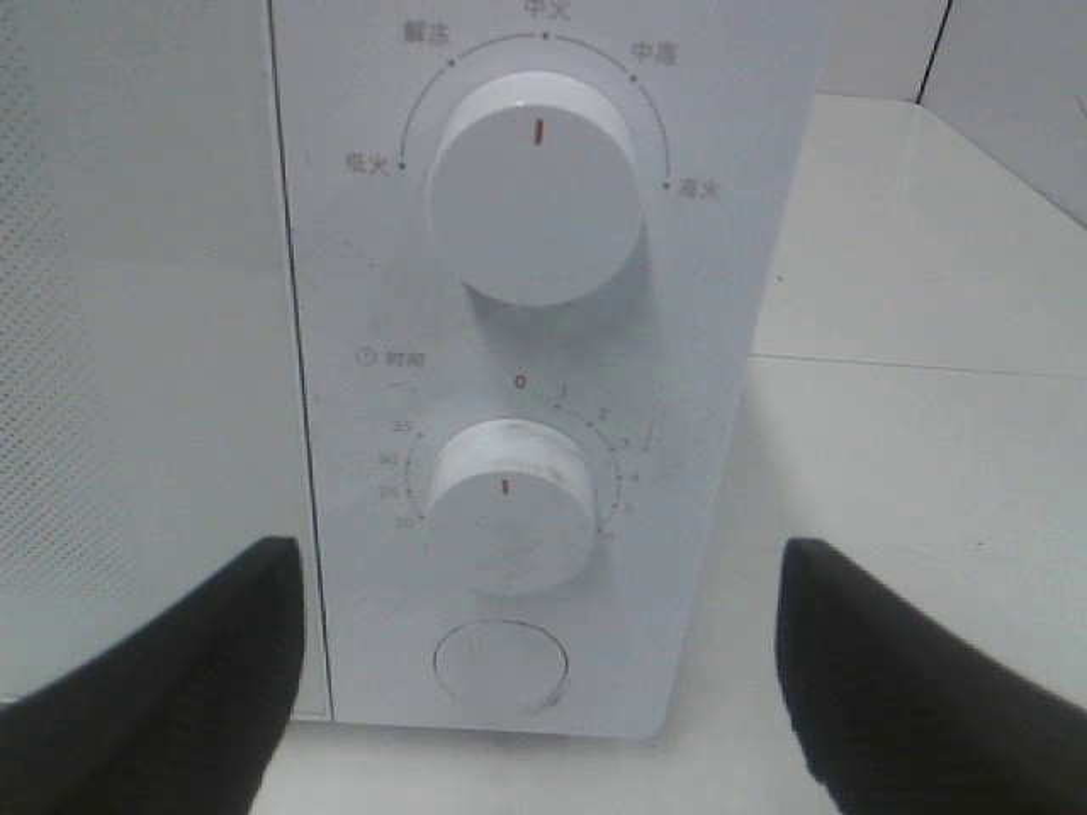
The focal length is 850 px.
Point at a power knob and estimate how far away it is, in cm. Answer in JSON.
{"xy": [535, 189], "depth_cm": 13.9}
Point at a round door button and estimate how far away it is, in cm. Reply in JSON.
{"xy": [496, 668], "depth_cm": 22.9}
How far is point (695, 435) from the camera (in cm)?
18.7
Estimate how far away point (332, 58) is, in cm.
14.6
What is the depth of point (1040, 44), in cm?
76.1
